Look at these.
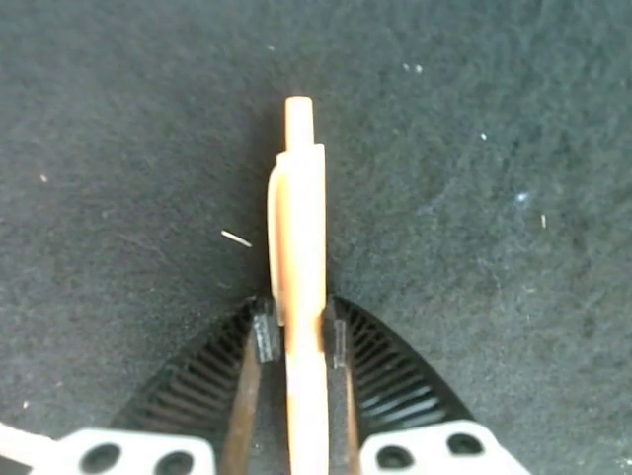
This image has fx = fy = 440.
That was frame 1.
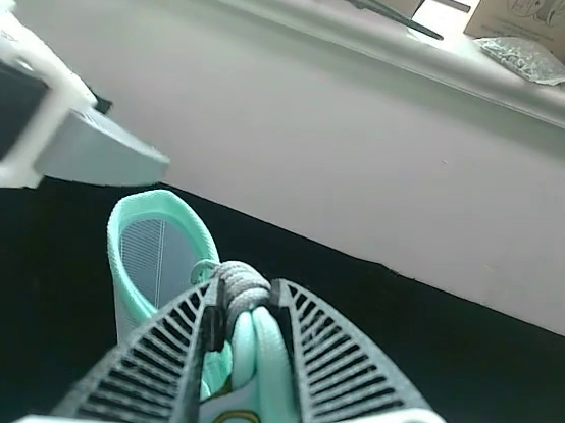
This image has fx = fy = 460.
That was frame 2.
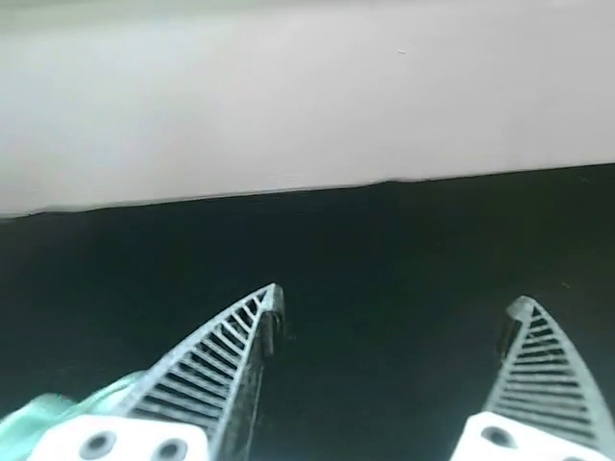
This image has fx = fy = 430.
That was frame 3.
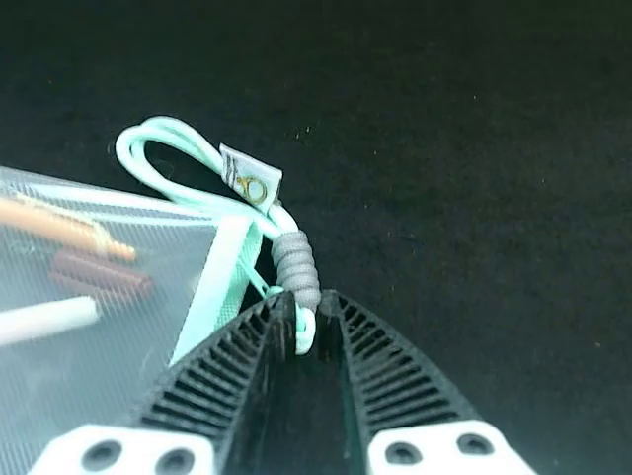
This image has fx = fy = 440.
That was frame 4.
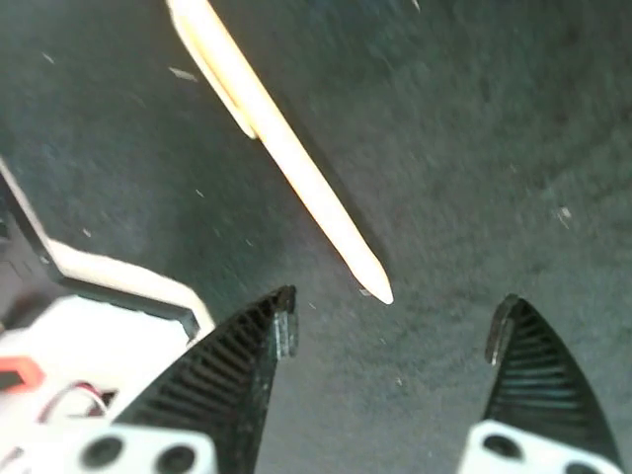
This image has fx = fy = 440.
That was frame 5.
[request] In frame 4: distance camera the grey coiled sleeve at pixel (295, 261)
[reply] 16.5 centimetres or so.
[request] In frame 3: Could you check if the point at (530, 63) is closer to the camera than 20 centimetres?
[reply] no
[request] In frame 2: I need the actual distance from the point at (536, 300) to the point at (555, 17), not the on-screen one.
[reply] I get 33.0 centimetres.
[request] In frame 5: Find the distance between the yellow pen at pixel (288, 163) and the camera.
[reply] Close to 16.6 centimetres.
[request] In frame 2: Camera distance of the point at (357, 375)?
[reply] 9.4 centimetres, roughly.
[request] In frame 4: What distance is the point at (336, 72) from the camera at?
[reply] Close to 24.8 centimetres.
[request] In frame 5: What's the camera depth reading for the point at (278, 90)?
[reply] About 15.6 centimetres.
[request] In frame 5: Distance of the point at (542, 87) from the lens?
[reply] I'd say 15.3 centimetres.
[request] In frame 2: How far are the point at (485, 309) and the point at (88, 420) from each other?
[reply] About 56.3 centimetres.
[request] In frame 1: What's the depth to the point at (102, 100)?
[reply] The camera is 10.1 centimetres from the point at (102, 100).
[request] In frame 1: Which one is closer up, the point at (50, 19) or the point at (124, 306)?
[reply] The closer one is the point at (50, 19).
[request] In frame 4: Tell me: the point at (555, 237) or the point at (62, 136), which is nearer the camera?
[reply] The point at (555, 237) is closer to the camera.
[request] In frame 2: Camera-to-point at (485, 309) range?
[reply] Maybe 56.0 centimetres.
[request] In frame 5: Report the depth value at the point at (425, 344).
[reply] That's 20.6 centimetres.
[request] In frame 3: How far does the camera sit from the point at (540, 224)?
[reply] 45.0 centimetres.
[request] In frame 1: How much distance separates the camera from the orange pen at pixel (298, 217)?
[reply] Maybe 10.3 centimetres.
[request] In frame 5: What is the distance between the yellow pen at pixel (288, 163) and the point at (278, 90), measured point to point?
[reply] Somewhere around 2.6 centimetres.
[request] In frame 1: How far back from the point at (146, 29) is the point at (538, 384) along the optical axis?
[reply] 4.0 centimetres, approximately.
